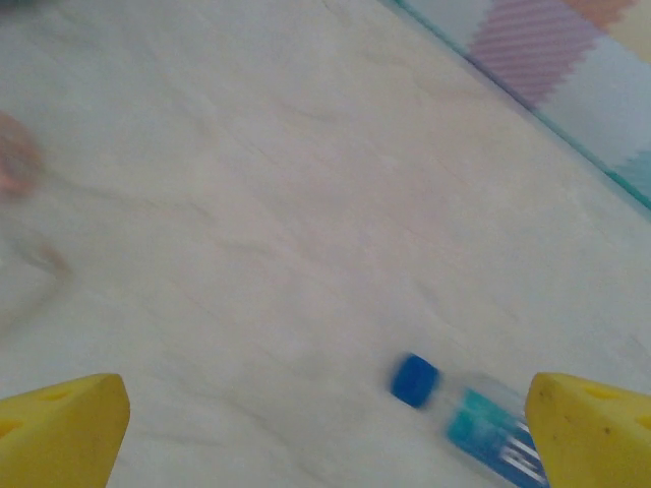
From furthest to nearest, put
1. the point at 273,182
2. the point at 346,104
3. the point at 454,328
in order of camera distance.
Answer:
the point at 346,104 → the point at 273,182 → the point at 454,328

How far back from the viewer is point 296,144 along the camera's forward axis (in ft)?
1.120

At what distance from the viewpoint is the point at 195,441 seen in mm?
273

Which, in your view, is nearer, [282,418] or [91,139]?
[282,418]

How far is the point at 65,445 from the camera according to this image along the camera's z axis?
7.3 centimetres

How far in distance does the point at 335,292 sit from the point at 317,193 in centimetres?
8.3

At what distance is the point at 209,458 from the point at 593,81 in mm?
409

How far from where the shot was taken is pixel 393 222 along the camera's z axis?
0.324 metres

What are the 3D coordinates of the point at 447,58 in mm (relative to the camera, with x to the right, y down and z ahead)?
(119, -176, 374)

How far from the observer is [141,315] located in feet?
0.970

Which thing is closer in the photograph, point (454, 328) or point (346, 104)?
point (454, 328)

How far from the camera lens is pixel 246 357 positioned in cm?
29.0

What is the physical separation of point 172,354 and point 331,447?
5.14 inches

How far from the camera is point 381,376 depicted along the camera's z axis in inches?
11.40

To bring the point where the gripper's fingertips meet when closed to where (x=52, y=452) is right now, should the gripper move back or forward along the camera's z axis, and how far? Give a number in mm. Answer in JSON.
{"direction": "back", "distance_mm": 24}

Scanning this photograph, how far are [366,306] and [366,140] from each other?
0.143 metres

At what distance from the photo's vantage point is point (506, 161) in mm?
345

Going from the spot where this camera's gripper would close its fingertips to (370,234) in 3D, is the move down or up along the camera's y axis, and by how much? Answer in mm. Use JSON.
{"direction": "up", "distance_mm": 44}

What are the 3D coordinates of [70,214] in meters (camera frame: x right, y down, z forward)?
(-0.199, -0.025, 0.316)

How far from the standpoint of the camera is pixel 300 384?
0.938 ft

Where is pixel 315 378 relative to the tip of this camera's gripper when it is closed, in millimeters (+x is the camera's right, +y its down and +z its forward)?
(-5, 61, 195)

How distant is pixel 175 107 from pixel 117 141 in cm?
5.7

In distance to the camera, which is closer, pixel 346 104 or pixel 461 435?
pixel 461 435

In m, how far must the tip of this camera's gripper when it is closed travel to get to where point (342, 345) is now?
0.206

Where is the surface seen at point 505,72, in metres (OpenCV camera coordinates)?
(0.175, -0.164, 0.375)

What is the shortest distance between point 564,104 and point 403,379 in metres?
0.285

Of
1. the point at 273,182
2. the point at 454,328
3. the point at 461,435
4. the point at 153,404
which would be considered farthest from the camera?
the point at 273,182
